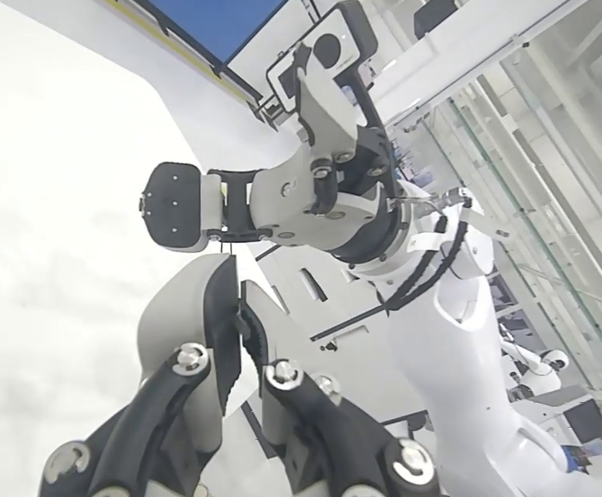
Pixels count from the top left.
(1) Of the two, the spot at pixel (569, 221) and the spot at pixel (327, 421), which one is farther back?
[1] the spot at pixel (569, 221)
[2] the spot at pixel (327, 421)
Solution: 1
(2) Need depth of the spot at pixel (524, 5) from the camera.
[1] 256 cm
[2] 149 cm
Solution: 1
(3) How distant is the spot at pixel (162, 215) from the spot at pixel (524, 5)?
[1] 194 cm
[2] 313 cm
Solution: 2
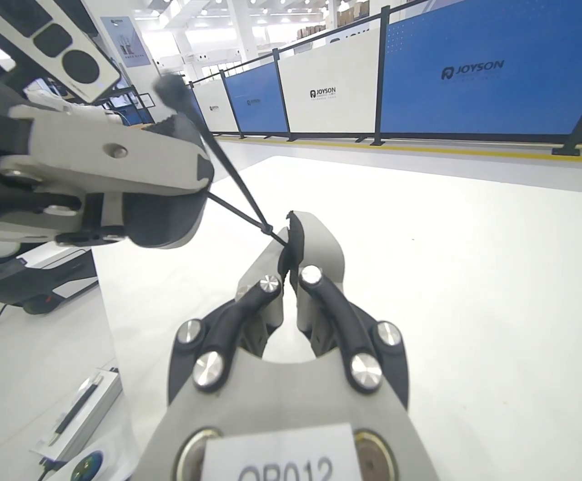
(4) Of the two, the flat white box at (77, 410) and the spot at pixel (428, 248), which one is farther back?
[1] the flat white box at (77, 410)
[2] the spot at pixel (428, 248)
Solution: 1
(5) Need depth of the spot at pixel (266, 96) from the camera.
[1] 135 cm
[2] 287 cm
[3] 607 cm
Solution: 2
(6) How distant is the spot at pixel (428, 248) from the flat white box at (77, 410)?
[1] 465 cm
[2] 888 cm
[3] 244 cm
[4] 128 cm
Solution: 4
